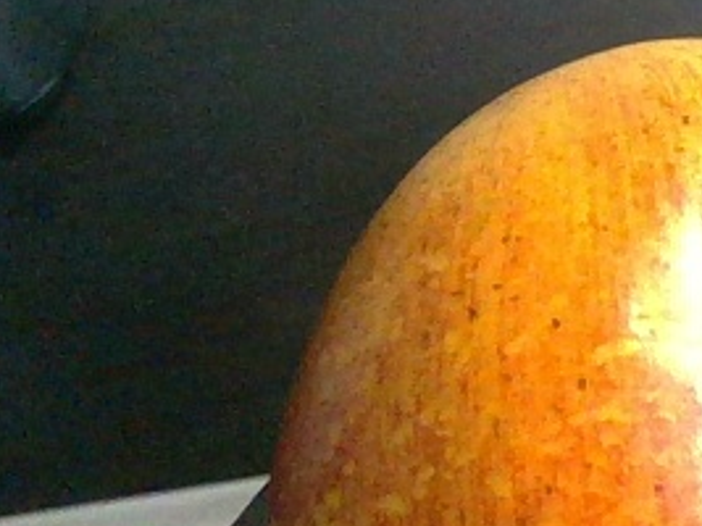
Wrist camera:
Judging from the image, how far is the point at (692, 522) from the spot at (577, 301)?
The point at (692, 522) and the spot at (577, 301) are 0.015 m apart.
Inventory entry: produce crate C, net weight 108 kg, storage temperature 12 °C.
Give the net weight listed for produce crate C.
108 kg
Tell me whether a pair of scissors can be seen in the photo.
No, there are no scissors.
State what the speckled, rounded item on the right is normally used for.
It looks like a piece of fruit, which is normally eaten as food.
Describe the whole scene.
A rounded, speckled orange and yellow object that looks like a fruit fills the right side of the view, with a bright glare on its surface. Behind it is a dark surface, with a pale strip at the bottom left and part of a dark, rounded object in the top left corner.
